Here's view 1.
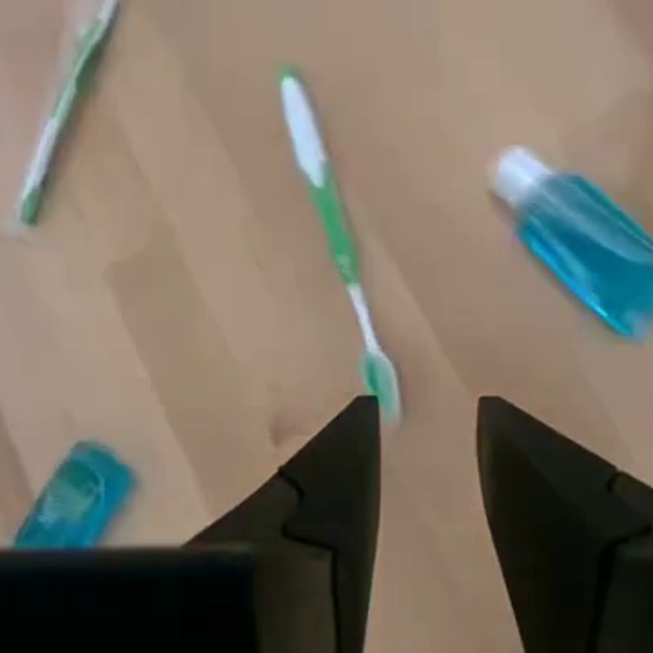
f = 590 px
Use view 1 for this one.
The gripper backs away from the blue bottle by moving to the left.
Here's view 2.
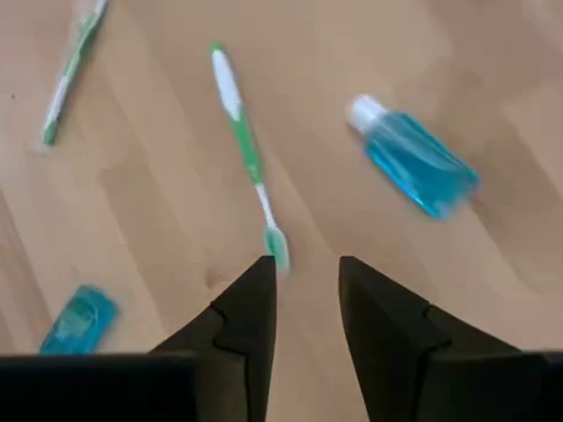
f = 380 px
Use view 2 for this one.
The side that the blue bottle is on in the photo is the right.
